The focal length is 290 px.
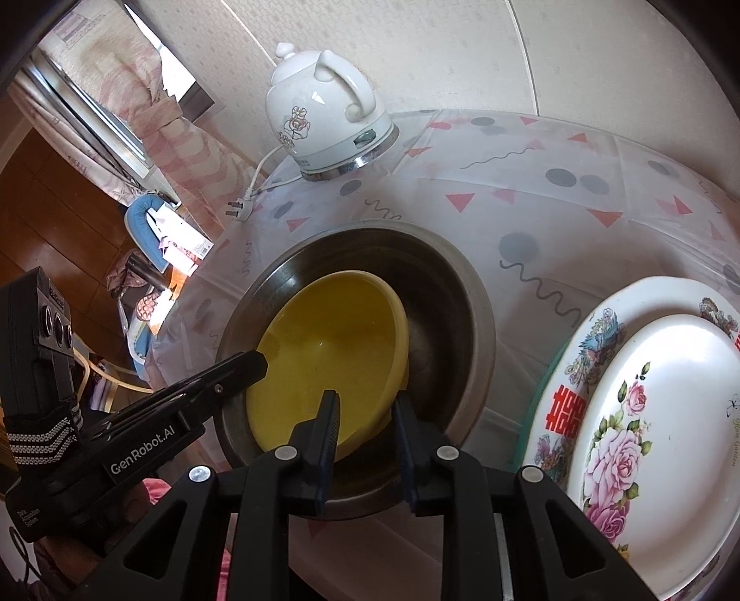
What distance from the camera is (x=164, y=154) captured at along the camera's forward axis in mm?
374

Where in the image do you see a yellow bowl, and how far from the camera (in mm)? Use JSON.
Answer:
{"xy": [333, 342], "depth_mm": 187}

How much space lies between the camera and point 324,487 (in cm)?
7.0

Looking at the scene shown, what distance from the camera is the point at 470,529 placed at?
4.8 cm

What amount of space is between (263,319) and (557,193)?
0.866 feet

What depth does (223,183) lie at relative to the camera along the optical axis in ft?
1.562

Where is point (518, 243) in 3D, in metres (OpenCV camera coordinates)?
(0.113, -0.058, 0.181)

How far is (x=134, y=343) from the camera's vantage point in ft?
3.836

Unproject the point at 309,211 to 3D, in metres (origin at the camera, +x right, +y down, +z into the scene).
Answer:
(-0.066, -0.132, 0.316)

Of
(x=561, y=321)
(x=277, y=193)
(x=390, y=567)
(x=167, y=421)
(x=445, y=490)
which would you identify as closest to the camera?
(x=445, y=490)

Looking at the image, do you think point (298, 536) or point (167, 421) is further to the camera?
point (298, 536)

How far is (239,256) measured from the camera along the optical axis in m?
0.343

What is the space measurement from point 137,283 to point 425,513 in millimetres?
2420

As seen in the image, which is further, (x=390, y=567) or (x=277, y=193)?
(x=277, y=193)

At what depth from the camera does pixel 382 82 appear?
0.314 meters

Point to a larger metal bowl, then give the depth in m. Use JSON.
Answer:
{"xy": [463, 287], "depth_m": 0.128}

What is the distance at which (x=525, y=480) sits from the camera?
0.061m

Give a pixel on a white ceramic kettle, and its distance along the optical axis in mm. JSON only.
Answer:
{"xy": [324, 116], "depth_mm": 260}

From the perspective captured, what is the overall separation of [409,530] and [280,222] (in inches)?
13.65

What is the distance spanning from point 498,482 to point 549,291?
0.138 m
